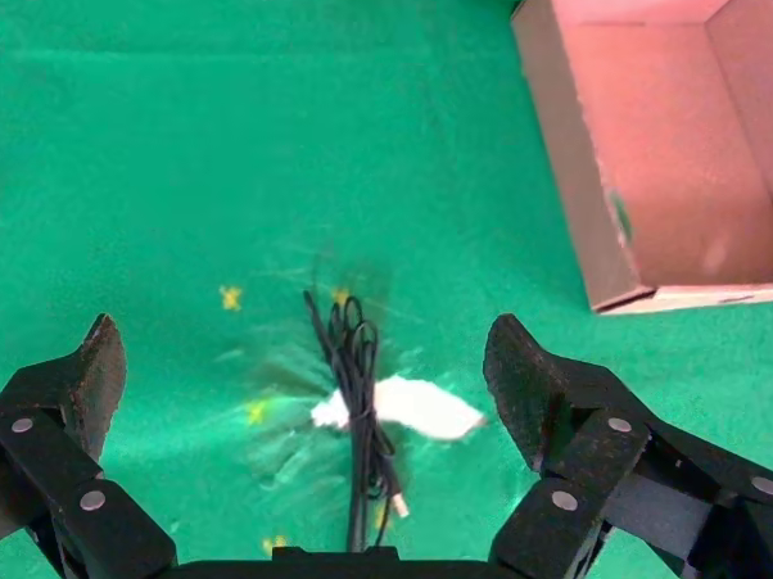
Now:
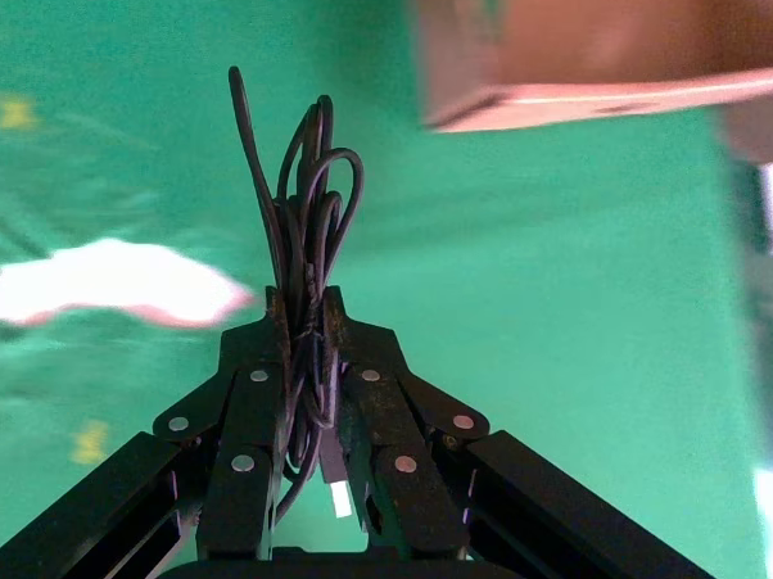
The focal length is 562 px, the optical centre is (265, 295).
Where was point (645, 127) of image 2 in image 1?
[754, 312]
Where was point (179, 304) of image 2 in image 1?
[438, 422]
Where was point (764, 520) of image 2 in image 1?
out of view
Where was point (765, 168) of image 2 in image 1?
out of view
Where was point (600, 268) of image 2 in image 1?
[737, 415]
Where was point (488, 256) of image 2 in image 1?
[646, 400]
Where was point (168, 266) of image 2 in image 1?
[431, 396]
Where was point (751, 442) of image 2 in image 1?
out of view
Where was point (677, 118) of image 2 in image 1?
out of view
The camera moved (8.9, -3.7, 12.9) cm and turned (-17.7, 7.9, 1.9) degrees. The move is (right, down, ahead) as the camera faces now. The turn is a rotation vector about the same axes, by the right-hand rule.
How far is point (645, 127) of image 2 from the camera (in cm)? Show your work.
Match in image 1: (754, 312)
Lens distortion: small
Corrected for the turn = (754, 312) rotated by (17.7, -7.9, -1.9) degrees = (645, 127)
Parallax in x = 645 - 645 = 0 px, too small to triangulate
Estimated depth ≈ 28.3 cm
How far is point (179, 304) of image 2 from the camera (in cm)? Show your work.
Match in image 1: (438, 422)
Lens distortion: small
Corrected for the turn = (438, 422) rotated by (17.7, -7.9, -1.9) degrees = (354, 240)
Parallax in x = 354 - 179 = 175 px
Pixels from centre = 354 - 265 = 89 px
Depth = (focal length × move right - pixels from centre × move ahead) / parallax = (562 × 8.9 - 89 × 12.9) / 175 = (5001.8 - 1148.1) / 175 = 3853.7 / 175 = 22.0 cm
